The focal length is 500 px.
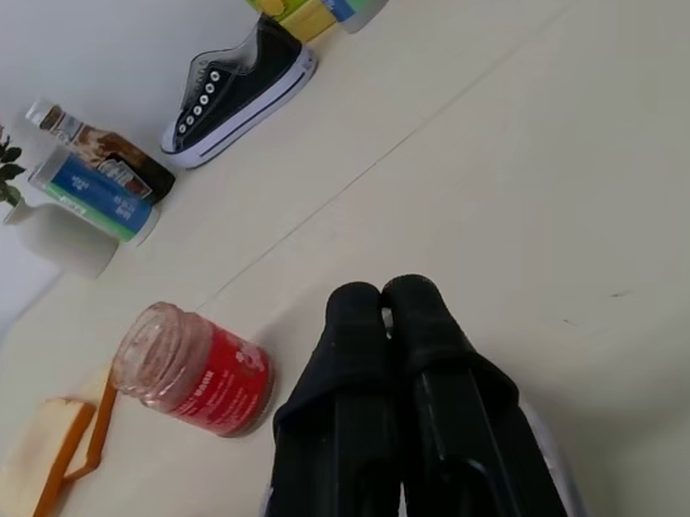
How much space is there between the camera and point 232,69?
57.0 centimetres

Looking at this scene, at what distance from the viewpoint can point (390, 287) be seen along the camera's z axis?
0.093 meters

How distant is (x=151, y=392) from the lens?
0.257 meters

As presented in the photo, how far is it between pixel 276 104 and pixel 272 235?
210mm

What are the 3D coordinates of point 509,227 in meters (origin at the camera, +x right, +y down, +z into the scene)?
(0.080, -0.015, 0.244)

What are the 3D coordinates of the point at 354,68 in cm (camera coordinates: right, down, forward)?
(0.9, -18.2, 47.6)

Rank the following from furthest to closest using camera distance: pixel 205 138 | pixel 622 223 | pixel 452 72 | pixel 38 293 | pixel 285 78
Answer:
pixel 38 293 > pixel 205 138 > pixel 285 78 > pixel 452 72 > pixel 622 223

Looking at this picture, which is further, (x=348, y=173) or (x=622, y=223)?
(x=348, y=173)

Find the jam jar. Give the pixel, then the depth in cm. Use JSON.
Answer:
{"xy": [192, 377], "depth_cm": 26.1}

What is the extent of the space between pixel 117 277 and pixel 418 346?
645 mm

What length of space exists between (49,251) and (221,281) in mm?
379

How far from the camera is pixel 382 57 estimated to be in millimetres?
448

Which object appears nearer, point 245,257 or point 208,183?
point 245,257

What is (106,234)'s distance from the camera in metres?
0.717

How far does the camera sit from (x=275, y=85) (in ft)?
1.751

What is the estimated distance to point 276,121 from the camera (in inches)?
21.26

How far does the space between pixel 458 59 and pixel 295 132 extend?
0.186m

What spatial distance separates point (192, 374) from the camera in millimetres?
261
